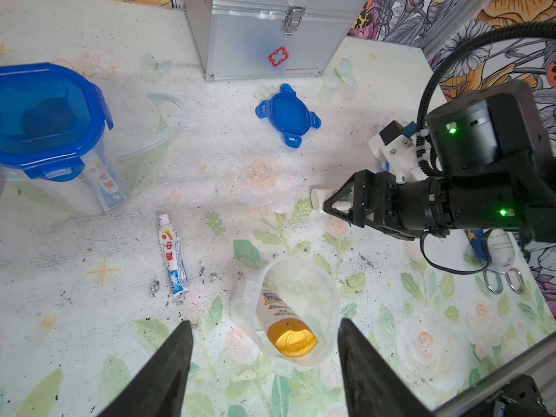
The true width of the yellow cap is 1.2 inches.
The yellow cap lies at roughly 7.8 inches from the camera.
